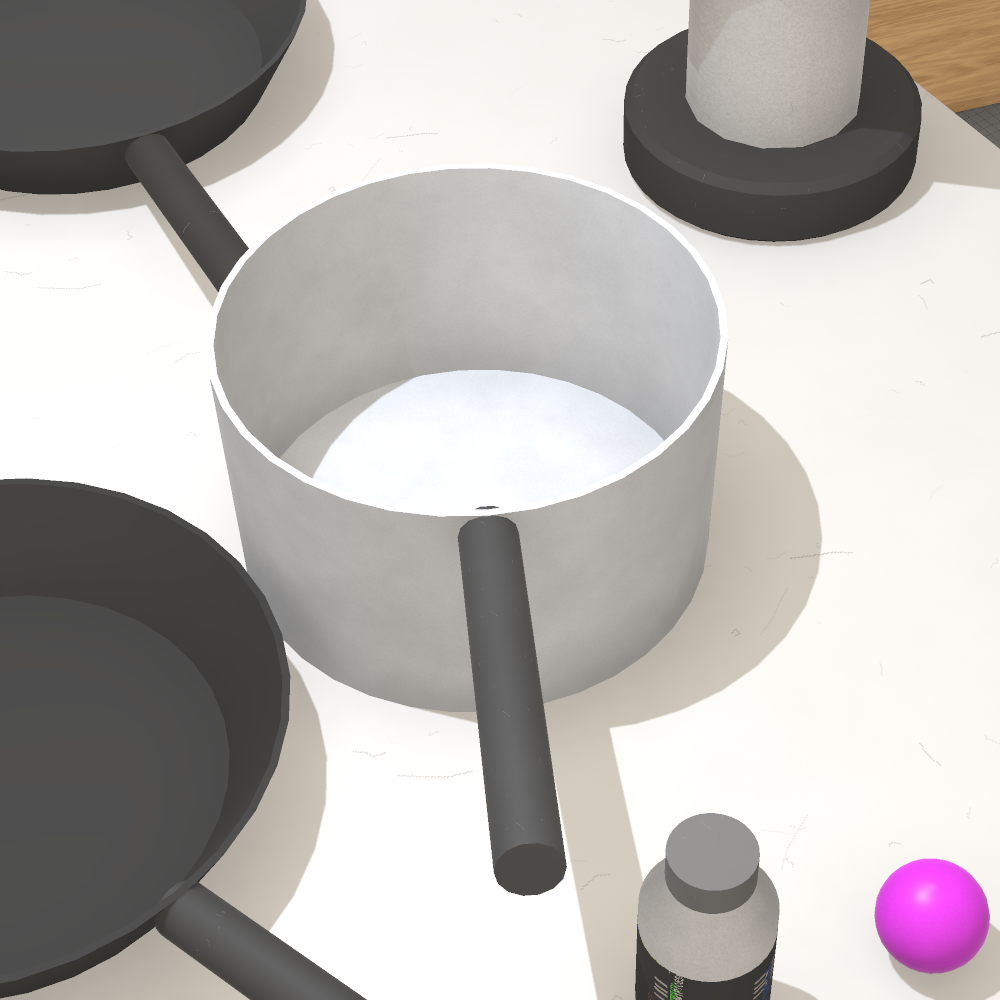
Operator: What distance separates the bottle at pixel <707, 916> from the camera? Use a full sentence.
Robot: Along the camera's viewing axis, the bottle at pixel <707, 916> is 74.8 cm out.
Operator: Report the depth value at the surface at <147, 418>. Use a full sentence.
Robot: From where the picture was taken, the surface at <147, 418> is about 103.2 cm away.
Operator: Which object lies further away from the lens, the surface at <403, 33> or the ball at pixel <932, 916>? Use a full sentence.
Robot: Given the surface at <403, 33> and the ball at pixel <932, 916>, the farther one from the lens is the surface at <403, 33>.
Operator: Which is closer: the surface at <202, 104>, the pot at pixel <471, 405>? Use a full sentence.
Robot: For the surface at <202, 104> versus the pot at pixel <471, 405>, closer to the camera is the pot at pixel <471, 405>.
